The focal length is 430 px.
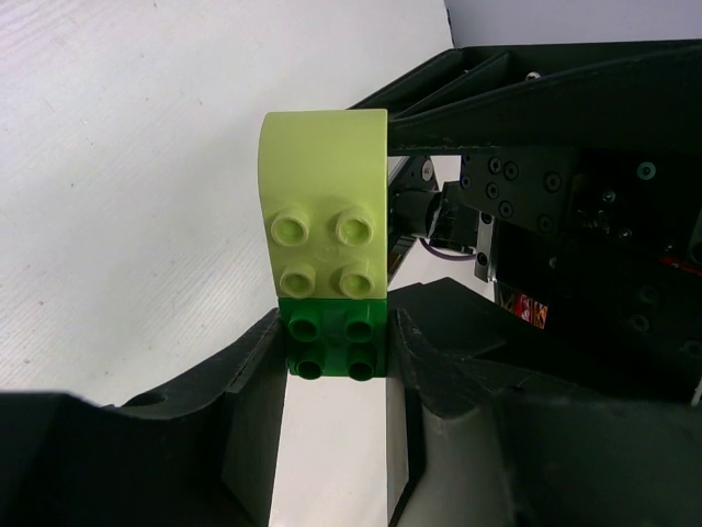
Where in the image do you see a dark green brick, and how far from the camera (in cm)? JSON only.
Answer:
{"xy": [335, 337], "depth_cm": 12.8}

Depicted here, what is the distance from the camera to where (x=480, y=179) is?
0.550ft

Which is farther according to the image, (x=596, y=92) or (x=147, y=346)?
(x=147, y=346)

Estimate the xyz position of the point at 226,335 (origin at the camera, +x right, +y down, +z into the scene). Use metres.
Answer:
(-0.113, 0.061, 0.402)

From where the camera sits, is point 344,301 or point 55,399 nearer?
point 55,399

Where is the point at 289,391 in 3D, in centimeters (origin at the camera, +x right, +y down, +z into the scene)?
(-6.6, 13.8, 49.0)

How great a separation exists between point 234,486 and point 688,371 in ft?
0.414

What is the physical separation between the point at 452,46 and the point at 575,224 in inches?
22.81

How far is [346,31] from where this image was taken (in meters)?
0.441

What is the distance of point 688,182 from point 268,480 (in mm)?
139

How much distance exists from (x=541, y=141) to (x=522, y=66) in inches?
1.62

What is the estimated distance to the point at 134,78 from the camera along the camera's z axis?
0.292 metres

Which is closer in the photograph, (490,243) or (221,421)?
(221,421)

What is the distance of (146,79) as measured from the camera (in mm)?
297

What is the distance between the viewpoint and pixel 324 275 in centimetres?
11.6

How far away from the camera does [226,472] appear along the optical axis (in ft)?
0.242

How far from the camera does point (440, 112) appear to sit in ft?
0.372

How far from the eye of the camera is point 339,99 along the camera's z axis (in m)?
0.456
